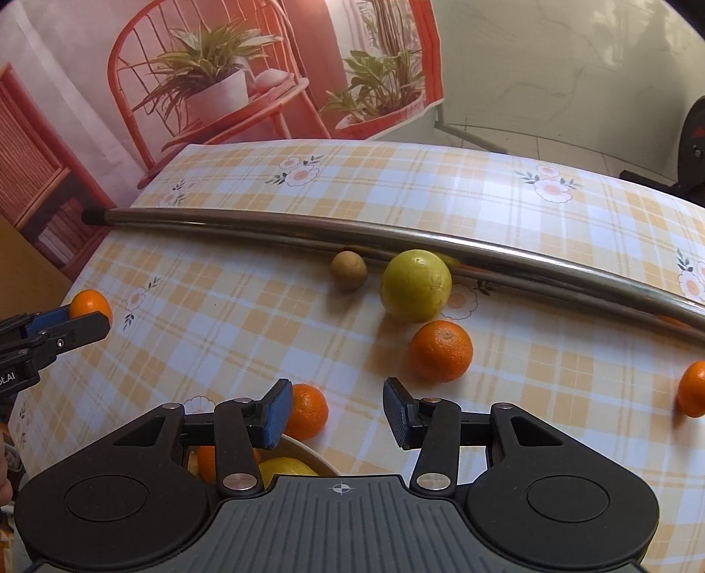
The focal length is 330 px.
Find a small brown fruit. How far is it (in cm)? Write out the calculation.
Position in the image: (348, 269)
Endpoints: (339, 252), (357, 288)
Apparent size = sqrt((357 - 339)^2 + (288 - 252)^2) = 40 px
Physical size ≈ 2.9 cm
Depth = focal length * physical size / apparent size = 330 * 2.9 / 40 = 23.9 cm
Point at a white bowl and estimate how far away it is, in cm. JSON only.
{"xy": [308, 454], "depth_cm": 16.5}
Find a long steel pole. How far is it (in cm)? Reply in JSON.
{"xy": [396, 239], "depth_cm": 22.7}
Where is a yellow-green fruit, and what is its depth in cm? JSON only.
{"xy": [416, 285], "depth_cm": 19.0}
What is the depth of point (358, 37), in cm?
63.0
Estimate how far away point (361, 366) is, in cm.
21.5
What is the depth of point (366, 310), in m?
0.236
